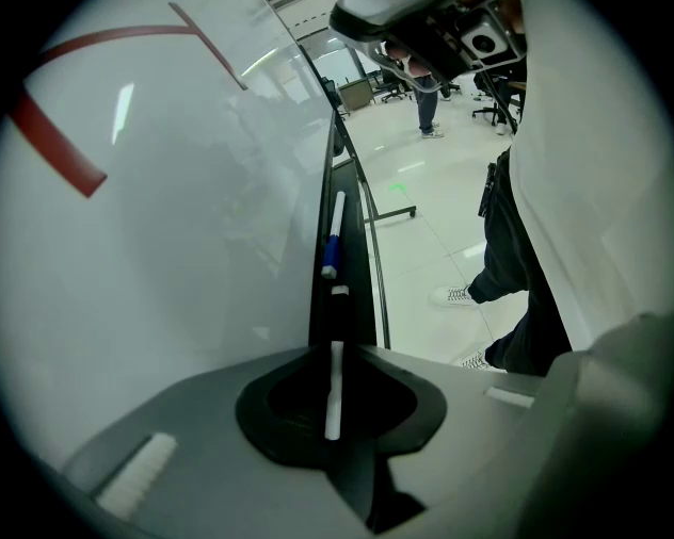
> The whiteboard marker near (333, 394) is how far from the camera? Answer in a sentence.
The photo places the whiteboard marker near (333, 394) at a depth of 10.0 centimetres.
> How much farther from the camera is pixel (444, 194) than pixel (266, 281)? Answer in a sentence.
Relative to pixel (266, 281), pixel (444, 194) is further back by 105.4 centimetres.
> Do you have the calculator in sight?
no
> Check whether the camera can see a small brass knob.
no
